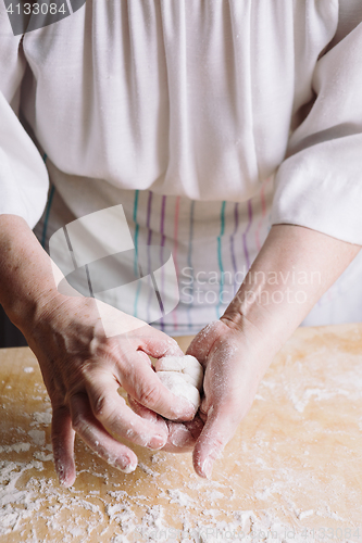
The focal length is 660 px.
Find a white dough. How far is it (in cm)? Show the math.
Pixel: (182, 377)
Endpoints: (163, 357), (199, 405)
Span in pixels = sqrt((199 - 163)^2 + (405 - 357)^2) = 60 px
Actual span ≈ 5.3 cm
Depth = focal length * actual span / span in pixels = 660 * 5.3 / 60 = 58.3 cm
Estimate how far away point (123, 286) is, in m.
0.802
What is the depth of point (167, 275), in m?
0.799
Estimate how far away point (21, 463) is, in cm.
56.9
